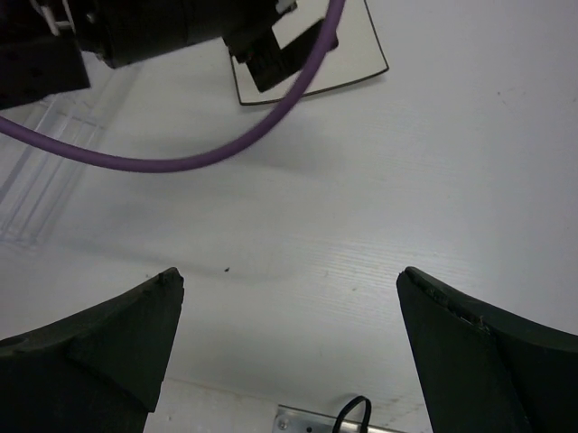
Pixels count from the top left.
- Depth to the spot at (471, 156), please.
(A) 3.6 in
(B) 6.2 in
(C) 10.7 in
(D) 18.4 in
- D
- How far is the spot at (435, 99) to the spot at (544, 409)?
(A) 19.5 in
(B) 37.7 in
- A
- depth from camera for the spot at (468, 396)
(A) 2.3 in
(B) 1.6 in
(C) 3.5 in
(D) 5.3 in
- C
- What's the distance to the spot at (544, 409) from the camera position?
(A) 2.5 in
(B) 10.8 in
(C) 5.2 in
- A
